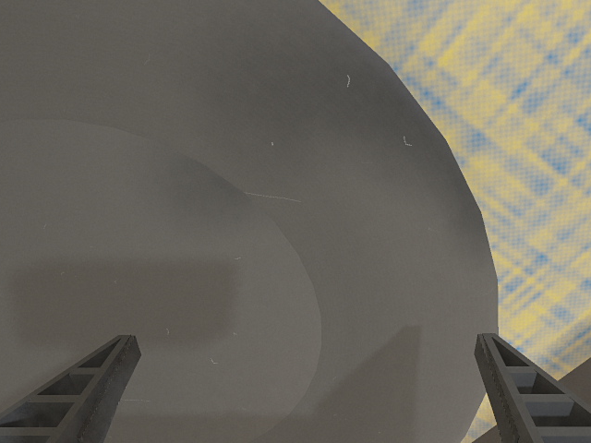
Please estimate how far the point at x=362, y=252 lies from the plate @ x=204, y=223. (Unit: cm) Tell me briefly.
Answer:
Straight-line distance, the point at x=362, y=252 to the plate @ x=204, y=223: 5.0 cm.
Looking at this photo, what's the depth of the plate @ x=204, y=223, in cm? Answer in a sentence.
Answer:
In this image, the depth of the plate @ x=204, y=223 is roughly 14.8 cm.
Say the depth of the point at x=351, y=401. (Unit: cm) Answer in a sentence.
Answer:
The depth of the point at x=351, y=401 is 17.5 cm.
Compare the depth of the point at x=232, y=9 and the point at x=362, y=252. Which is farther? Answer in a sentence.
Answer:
Of the point at x=232, y=9 and the point at x=362, y=252, the more remote from the camera is the point at x=362, y=252.
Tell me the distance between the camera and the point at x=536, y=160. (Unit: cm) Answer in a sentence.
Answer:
The depth at the point at x=536, y=160 is 13.2 cm.
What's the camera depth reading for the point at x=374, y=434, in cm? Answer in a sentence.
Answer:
The point at x=374, y=434 has a depth from the camera of 17.8 cm.
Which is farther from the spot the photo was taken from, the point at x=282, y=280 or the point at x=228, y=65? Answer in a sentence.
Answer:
Between the point at x=282, y=280 and the point at x=228, y=65, the one lying at greater depth is the point at x=282, y=280.
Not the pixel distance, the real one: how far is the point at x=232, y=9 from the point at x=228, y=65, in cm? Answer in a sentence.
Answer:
The distance separating the point at x=232, y=9 and the point at x=228, y=65 is roughly 1.4 cm.
